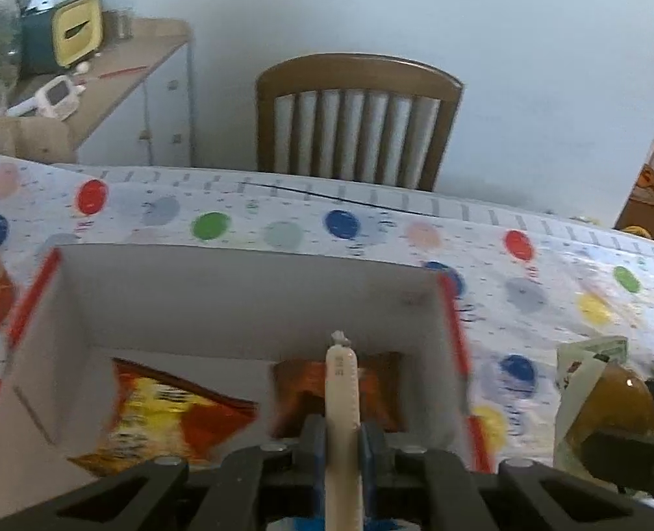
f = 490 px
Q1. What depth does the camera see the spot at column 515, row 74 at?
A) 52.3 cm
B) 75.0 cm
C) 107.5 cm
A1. C)

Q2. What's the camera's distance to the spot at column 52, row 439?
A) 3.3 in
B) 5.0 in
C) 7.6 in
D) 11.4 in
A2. D)

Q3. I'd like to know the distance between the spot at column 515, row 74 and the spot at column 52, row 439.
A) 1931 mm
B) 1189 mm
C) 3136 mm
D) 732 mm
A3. B)

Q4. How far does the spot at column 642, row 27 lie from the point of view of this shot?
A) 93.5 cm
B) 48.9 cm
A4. A)

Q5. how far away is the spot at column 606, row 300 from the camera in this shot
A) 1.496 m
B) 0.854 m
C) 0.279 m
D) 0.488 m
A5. D)

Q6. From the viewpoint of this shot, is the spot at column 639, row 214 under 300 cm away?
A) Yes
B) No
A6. A)

